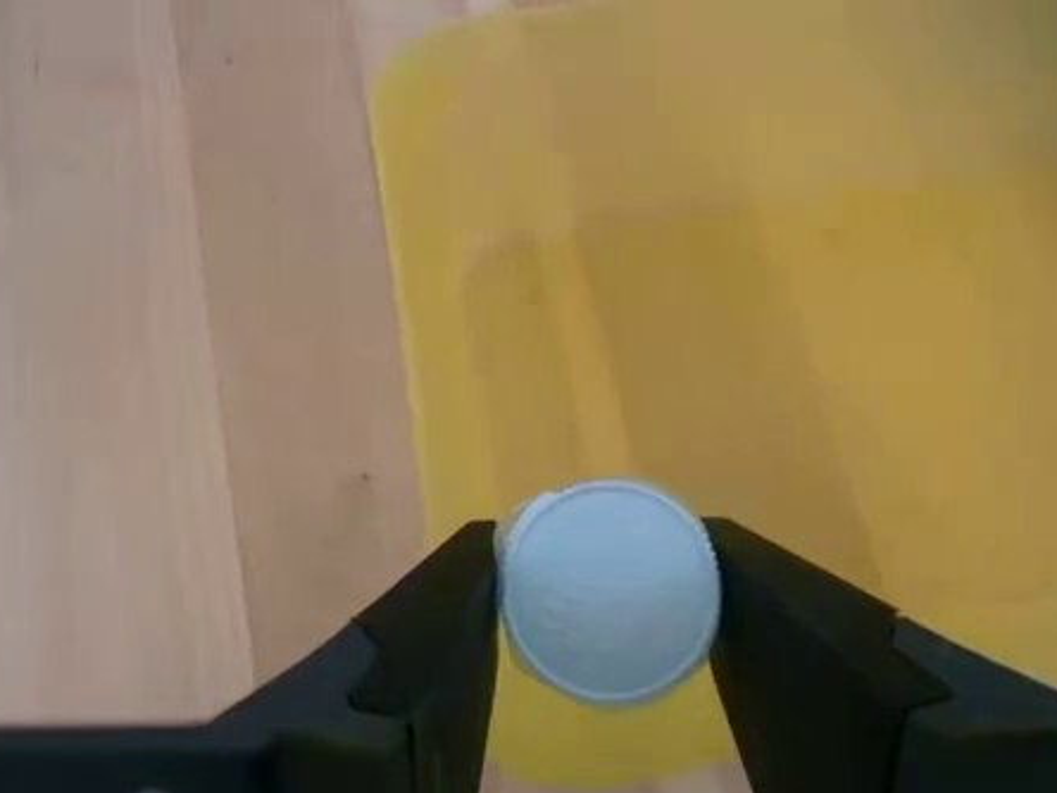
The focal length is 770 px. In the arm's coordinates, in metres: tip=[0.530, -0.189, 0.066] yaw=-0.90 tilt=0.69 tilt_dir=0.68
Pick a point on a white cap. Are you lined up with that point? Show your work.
White cap: at (610, 563)
Where the gripper would land if lowered straight down: (609, 563)
Offset right in the picture ≈ -0.001 m
Offset up in the picture ≈ -0.002 m
Picture right, in the arm's axes = (cos(yaw), sin(yaw)) = (cos(-0.90), sin(-0.90)) = (0.622, -0.783)
Picture up, in the arm's axes = (-sin(yaw), cos(yaw)) = (0.783, 0.622)
Move = offset right · picture right + offset up · picture up = -0.001 · (0.622, -0.783) + (-0.002) · (0.783, 0.622) = (-0.002, 0.000) m
Goal = tip + move = (0.530, -0.189) + (-0.002, 0.000) = (0.528, -0.189) m
Length of the move = √((-0.002)² + 0.000²) = 0.002 m
Lined up (within 0.02 m)? 0.002 < 0.02, so yes
